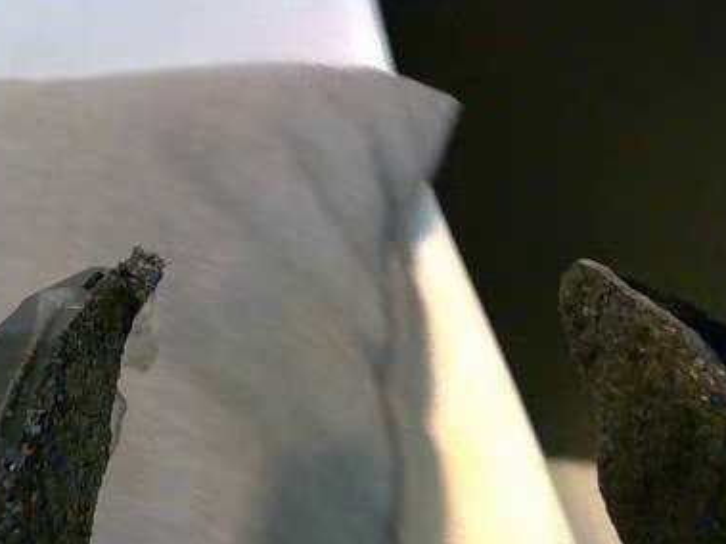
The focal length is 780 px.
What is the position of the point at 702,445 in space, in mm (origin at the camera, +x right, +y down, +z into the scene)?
(34, 17, 84)

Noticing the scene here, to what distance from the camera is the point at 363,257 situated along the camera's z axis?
0.276 m

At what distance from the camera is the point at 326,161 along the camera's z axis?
29.1 centimetres

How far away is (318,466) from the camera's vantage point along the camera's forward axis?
0.221 metres

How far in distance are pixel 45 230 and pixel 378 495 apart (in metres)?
0.132

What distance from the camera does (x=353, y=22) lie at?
33.7 cm

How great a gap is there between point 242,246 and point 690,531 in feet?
0.598

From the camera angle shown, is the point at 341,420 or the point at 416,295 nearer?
the point at 341,420

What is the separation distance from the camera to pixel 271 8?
324 millimetres

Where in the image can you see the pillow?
(146,328)

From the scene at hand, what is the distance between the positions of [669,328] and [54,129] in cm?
25.0

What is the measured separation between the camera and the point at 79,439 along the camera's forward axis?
87mm

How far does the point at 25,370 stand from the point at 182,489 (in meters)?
0.125

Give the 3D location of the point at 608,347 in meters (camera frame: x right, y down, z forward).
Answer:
(0.031, 0.010, 0.105)

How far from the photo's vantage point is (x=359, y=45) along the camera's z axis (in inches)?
13.50

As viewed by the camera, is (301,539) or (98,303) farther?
(301,539)

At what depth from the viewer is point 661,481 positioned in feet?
0.300
